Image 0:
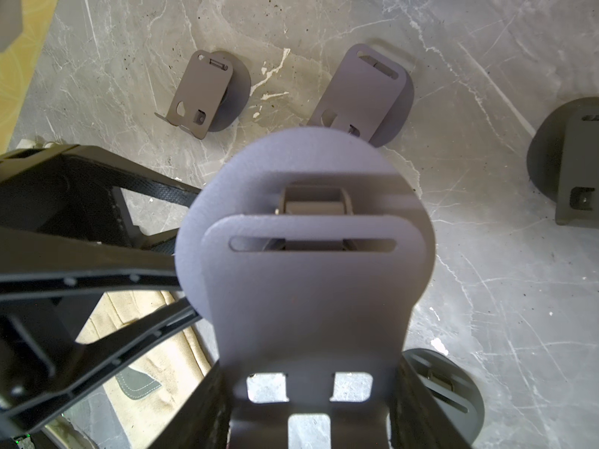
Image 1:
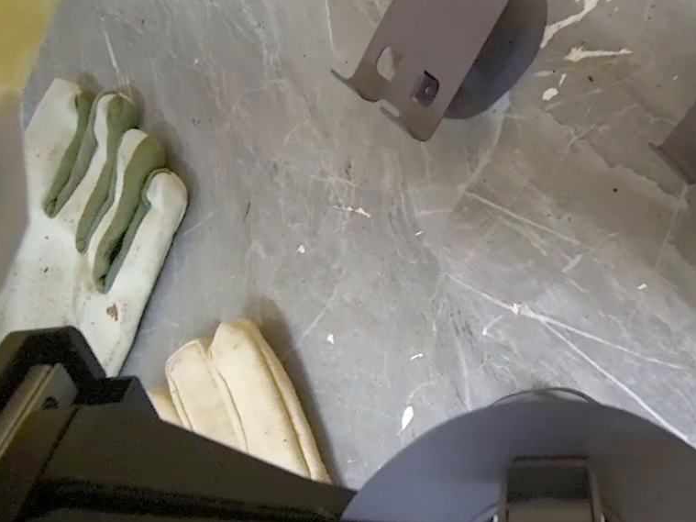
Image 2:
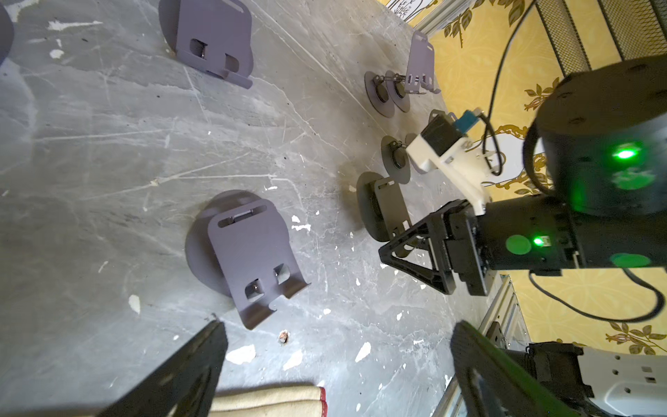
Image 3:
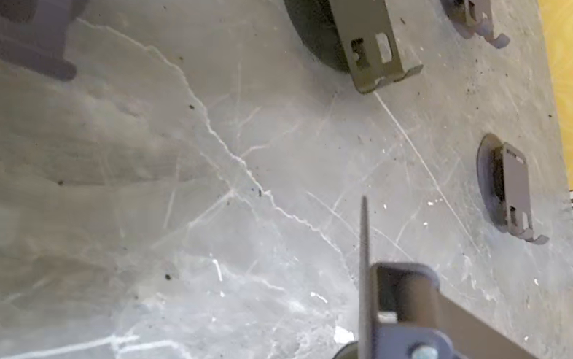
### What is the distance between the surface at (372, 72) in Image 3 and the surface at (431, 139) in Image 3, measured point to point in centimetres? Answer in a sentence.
Measured in 3D, the distance from the surface at (372, 72) in Image 3 to the surface at (431, 139) in Image 3 is 9.6 cm.

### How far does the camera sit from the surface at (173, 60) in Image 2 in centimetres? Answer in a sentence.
The surface at (173, 60) in Image 2 is at a depth of 20.0 cm.

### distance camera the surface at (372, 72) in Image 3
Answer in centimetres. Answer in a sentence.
Relative to the camera, the surface at (372, 72) in Image 3 sits at a depth of 29.1 cm.

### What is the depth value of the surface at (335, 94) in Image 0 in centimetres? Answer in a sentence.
The surface at (335, 94) in Image 0 has a depth from the camera of 22.8 cm.

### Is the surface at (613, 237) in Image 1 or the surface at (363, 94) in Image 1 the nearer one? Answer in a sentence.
Between the surface at (613, 237) in Image 1 and the surface at (363, 94) in Image 1, the one more in the foreground is the surface at (613, 237) in Image 1.

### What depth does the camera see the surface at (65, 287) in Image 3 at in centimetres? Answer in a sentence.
From the look of it, the surface at (65, 287) in Image 3 is 16.4 cm from the camera.

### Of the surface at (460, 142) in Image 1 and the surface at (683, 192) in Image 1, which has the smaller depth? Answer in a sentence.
Depth-wise, of the surface at (460, 142) in Image 1 and the surface at (683, 192) in Image 1, the nearer is the surface at (683, 192) in Image 1.

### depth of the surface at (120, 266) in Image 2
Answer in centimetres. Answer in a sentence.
The surface at (120, 266) in Image 2 appears at a camera distance of 14.7 cm.

